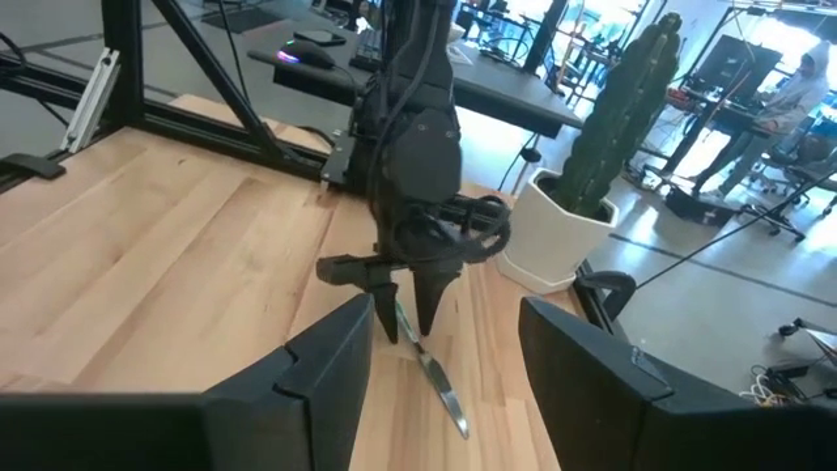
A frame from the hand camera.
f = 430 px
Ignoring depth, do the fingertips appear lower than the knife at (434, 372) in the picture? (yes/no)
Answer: No
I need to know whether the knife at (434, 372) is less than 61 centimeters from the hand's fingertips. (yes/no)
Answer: Yes
